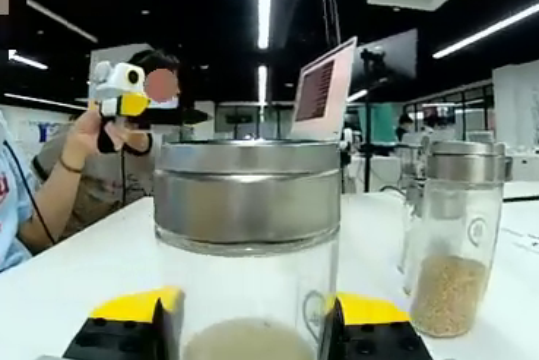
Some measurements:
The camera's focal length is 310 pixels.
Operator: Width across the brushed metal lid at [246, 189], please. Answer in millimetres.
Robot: The breadth of the brushed metal lid at [246, 189] is about 25 mm.
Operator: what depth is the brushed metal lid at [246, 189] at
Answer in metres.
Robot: Along the camera's viewing axis, the brushed metal lid at [246, 189] is 0.070 m out.
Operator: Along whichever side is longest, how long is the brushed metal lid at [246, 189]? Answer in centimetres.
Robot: The longest visible dimension of the brushed metal lid at [246, 189] is 5.0 cm.
